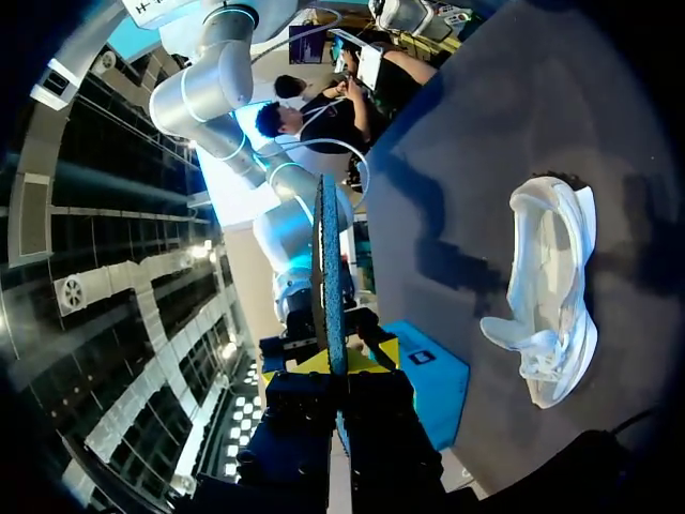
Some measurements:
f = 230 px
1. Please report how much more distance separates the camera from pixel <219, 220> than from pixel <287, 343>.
~5.4 feet
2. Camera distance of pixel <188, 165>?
~16.1 feet
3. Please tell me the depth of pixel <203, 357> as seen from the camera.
~15.8 feet
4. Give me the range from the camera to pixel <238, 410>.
~15.9 feet
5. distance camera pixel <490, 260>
~1.1 feet
